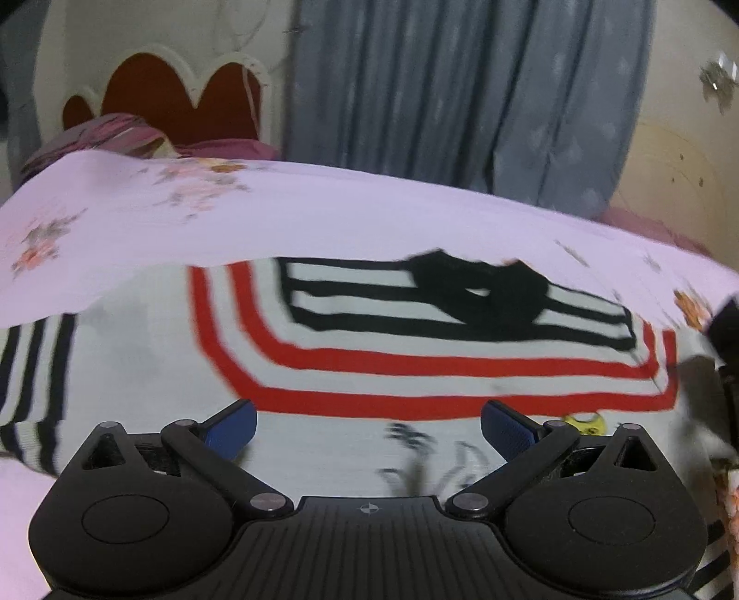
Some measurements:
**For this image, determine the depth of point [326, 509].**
I'd say 59 millimetres.

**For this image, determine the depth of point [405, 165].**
I'd say 1485 millimetres.

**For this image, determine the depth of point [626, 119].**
I'd say 1087 millimetres.

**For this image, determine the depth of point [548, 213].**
I'd say 530 millimetres.

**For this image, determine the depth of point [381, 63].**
I'd say 1181 millimetres.

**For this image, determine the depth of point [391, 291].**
I'd say 314 millimetres.

